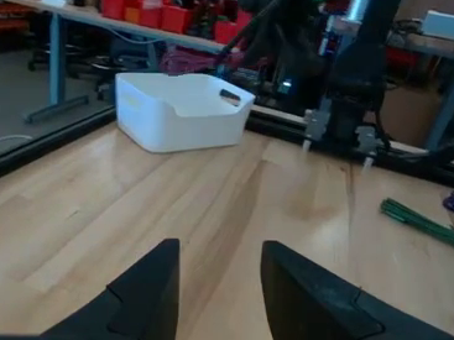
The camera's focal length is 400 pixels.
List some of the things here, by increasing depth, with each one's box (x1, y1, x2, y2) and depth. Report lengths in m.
- white plastic basket: [115, 73, 255, 152]; 0.567 m
- cardboard box: [381, 88, 442, 147]; 2.147 m
- red plastic bin: [214, 21, 241, 45]; 2.213 m
- red plastic bin: [161, 5, 193, 33]; 2.275 m
- red plastic bin: [139, 7, 162, 28]; 2.304 m
- black office chair: [92, 38, 158, 103]; 3.804 m

